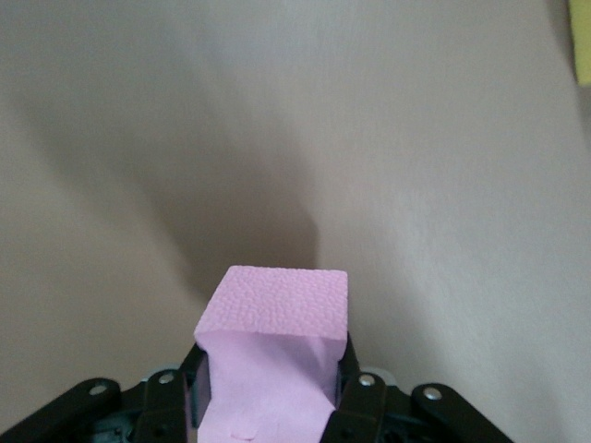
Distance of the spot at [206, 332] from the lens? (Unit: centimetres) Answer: It's roughly 13.1 cm from the lens.
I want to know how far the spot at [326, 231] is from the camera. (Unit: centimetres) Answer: Roughly 21.1 cm from the viewpoint.
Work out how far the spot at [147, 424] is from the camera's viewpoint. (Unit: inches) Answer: That's 3.4 in.
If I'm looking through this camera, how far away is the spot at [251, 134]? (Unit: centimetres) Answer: Close to 19.7 cm.
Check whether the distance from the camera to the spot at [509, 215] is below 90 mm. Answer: No.
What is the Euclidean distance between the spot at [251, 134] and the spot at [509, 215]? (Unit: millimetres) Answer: ~154 mm
